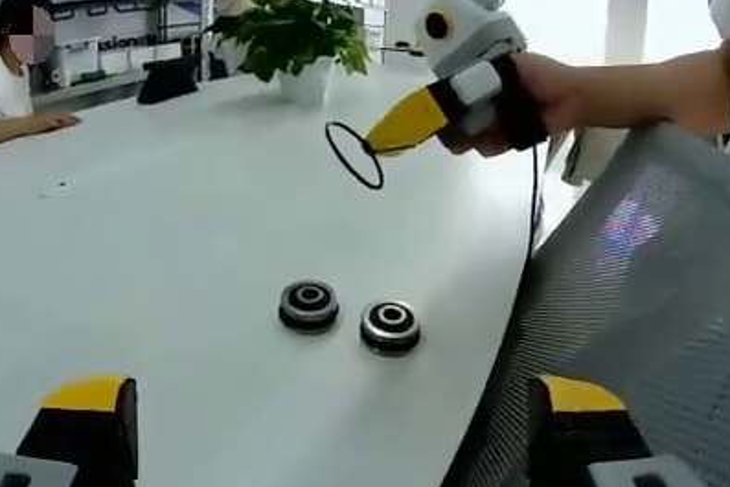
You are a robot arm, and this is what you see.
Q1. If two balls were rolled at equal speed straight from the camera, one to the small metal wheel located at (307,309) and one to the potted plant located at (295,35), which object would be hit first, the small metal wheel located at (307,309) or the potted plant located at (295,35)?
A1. the small metal wheel

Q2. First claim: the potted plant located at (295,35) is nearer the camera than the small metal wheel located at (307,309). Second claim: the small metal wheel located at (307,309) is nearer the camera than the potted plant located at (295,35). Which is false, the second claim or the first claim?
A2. the first claim

